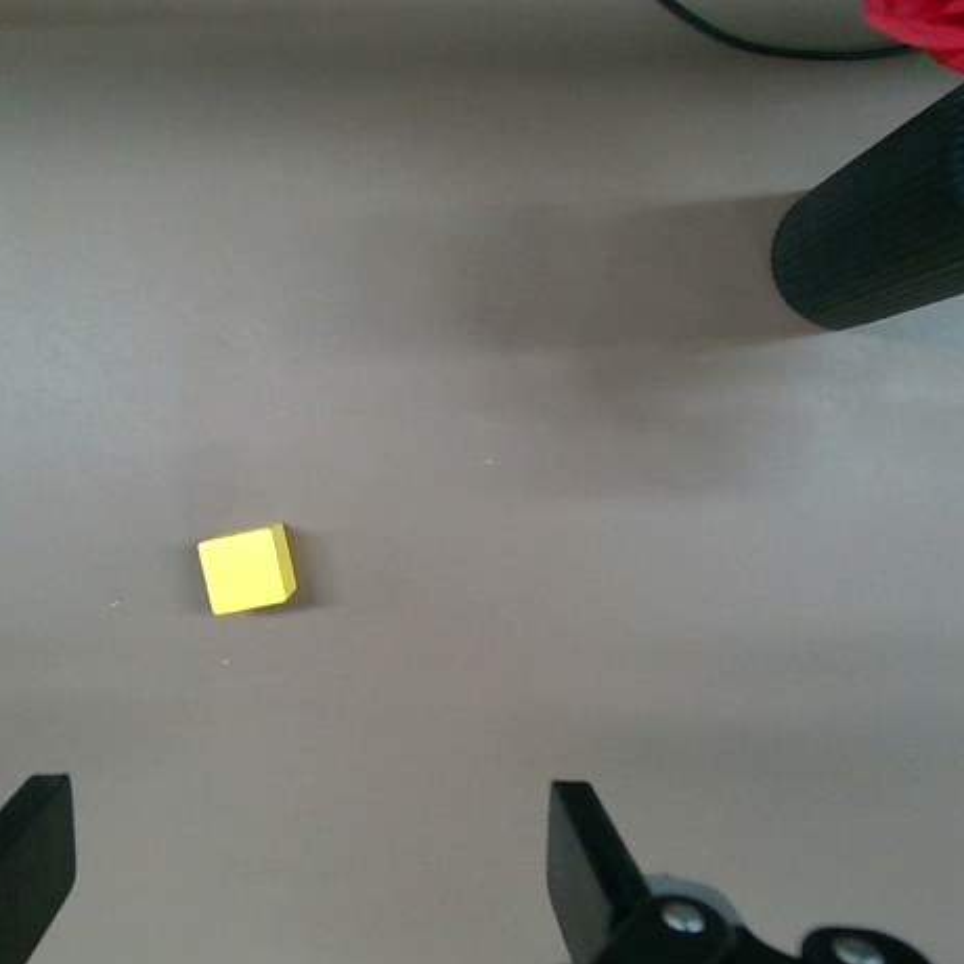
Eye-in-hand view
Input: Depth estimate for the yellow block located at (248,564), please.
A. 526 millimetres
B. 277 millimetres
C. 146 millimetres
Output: A
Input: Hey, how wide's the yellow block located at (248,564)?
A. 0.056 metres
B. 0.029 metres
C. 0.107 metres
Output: A
